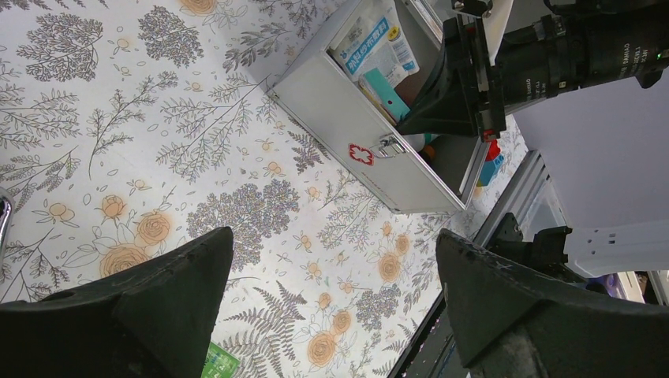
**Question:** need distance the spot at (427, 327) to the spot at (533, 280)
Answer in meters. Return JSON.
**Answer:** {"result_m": 0.480}

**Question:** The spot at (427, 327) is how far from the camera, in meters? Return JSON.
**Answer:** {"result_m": 0.522}

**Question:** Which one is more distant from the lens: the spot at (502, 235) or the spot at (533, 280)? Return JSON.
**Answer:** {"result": "spot at (502, 235)"}

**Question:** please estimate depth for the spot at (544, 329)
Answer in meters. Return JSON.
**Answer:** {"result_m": 0.070}

